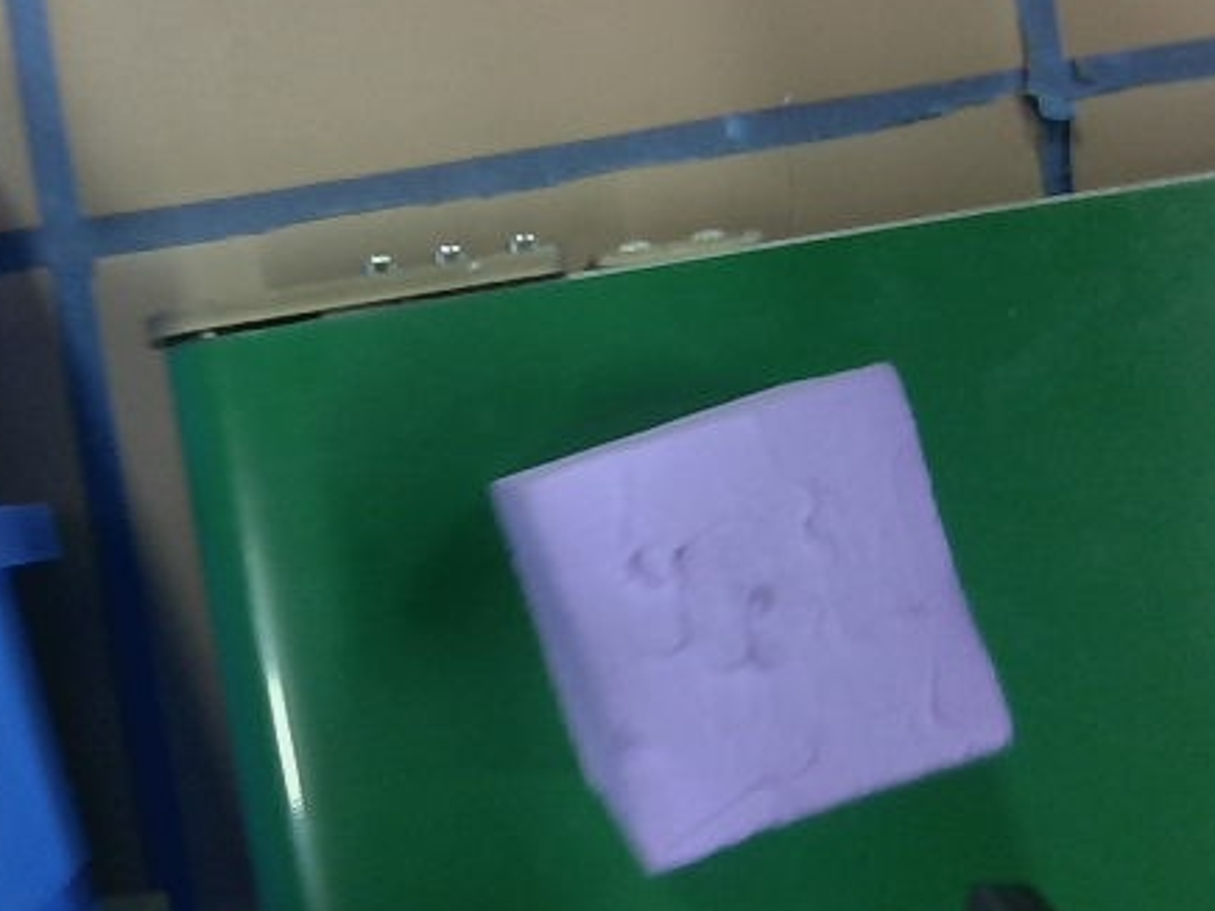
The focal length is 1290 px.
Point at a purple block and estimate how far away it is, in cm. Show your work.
Position in the image: (755, 607)
Opposite edges: (689, 419), (823, 813)
Size in pixels = sqrt((823 - 689)^2 + (813 - 419)^2) = 416 px
True size ≈ 6.6 cm
Distance from the camera = focal length * true size / size in pixels = 1290 * 6.6 / 416 = 20.5 cm
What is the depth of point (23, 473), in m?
0.315
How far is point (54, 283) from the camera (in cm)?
31.6
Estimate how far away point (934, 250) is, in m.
0.245
